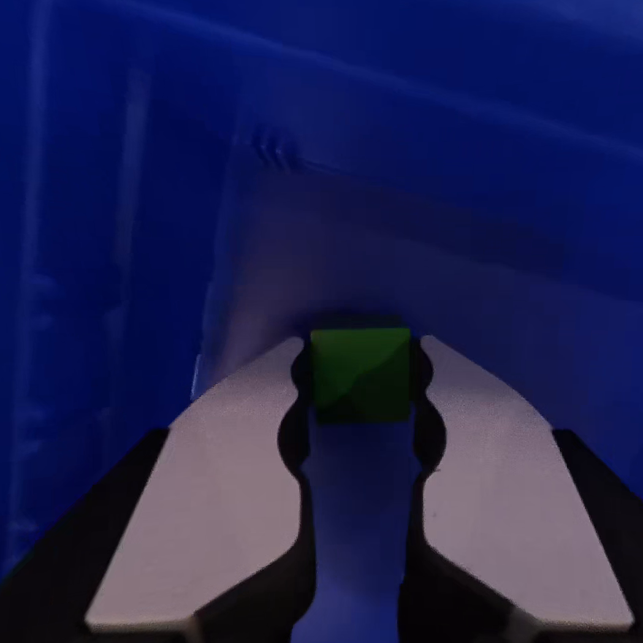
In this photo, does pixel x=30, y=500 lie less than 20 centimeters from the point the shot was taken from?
Yep
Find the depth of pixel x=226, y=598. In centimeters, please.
Approximately 6.2 centimeters
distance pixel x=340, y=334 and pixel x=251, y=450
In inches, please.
Approximately 1.9 inches
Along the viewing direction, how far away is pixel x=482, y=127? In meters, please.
Approximately 0.083 meters
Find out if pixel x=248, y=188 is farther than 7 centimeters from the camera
Yep
